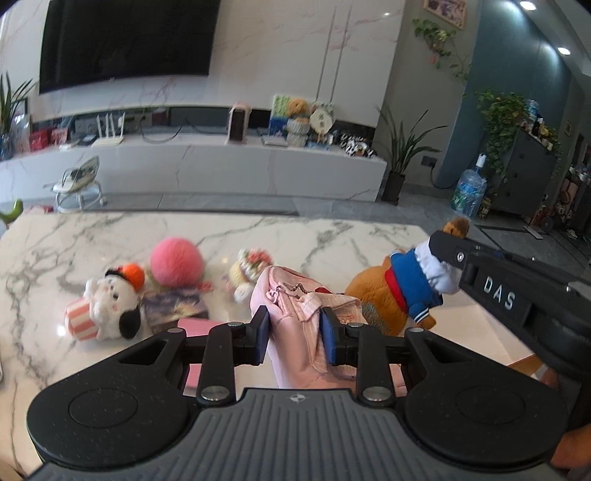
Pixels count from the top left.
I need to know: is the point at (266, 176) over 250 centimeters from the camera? No.
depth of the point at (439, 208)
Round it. The estimated depth of the point at (439, 208) from the camera is 209 centimeters.
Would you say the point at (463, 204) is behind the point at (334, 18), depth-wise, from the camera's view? Yes.
